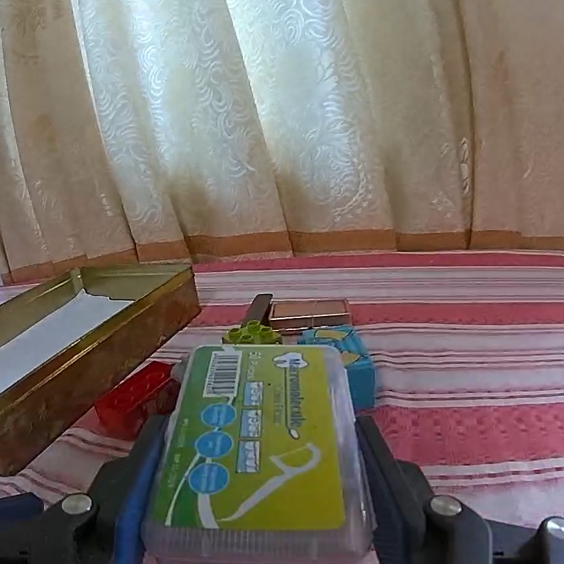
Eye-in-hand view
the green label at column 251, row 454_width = 42 mm
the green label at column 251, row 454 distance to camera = 96 mm
